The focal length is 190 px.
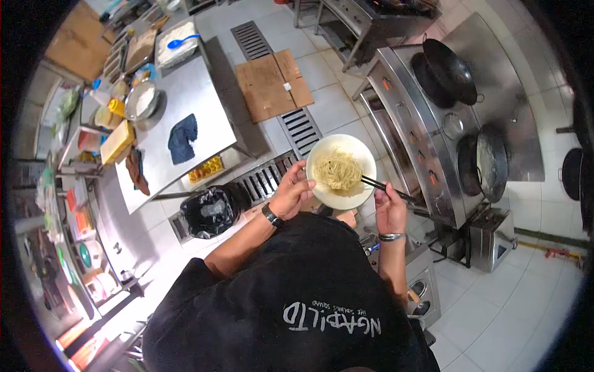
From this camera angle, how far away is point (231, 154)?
1284mm

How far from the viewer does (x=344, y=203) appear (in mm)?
449

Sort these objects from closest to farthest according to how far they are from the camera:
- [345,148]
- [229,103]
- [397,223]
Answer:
1. [397,223]
2. [345,148]
3. [229,103]

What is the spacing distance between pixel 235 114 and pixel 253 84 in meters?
0.297

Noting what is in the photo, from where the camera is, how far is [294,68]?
141.1 centimetres

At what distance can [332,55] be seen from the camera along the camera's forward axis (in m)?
1.425

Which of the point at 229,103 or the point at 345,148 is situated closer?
the point at 345,148

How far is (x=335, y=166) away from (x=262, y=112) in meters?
1.212

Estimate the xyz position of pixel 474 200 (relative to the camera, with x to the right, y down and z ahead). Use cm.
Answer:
(110.0, 8.6, 85.7)

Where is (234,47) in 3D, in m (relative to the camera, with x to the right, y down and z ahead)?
(-0.622, -1.252, 1.285)

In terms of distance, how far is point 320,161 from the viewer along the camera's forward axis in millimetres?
441

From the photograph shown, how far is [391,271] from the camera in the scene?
387 mm

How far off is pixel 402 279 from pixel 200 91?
99.3cm

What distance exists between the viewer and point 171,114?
643 millimetres

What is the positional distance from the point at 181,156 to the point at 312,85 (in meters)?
1.205

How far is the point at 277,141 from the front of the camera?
4.737 feet

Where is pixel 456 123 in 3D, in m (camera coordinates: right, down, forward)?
(0.913, -0.382, 0.822)

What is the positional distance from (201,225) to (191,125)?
0.704 metres

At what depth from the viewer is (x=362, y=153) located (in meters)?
0.449

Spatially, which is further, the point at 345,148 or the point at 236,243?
the point at 345,148

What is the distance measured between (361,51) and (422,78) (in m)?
0.569

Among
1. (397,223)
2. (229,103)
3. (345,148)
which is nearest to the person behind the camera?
(397,223)
